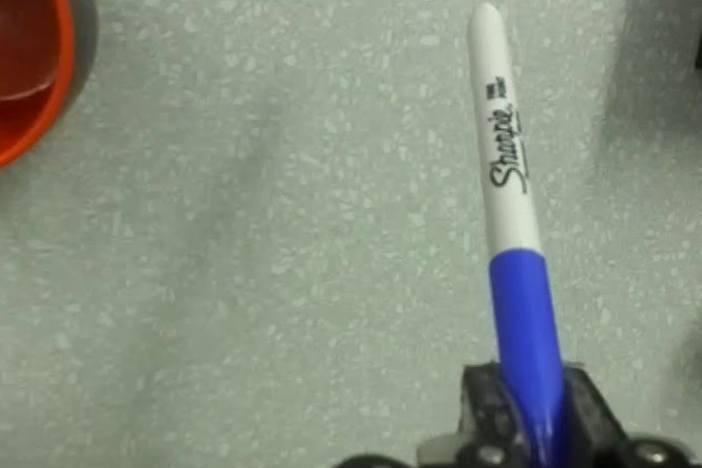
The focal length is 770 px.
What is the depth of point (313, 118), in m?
0.316
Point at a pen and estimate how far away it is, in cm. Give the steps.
Location: (519, 280)
Opposite edges: (488, 246), (539, 239)
Apparent size = √((539 - 488)² + (246 - 239)²) = 51 px
Actual size ≈ 1.2 cm
Depth = focal length × actual size / apparent size = 770 × 1.2 / 51 = 18.1 cm
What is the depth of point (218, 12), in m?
0.297
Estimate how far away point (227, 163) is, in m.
0.319
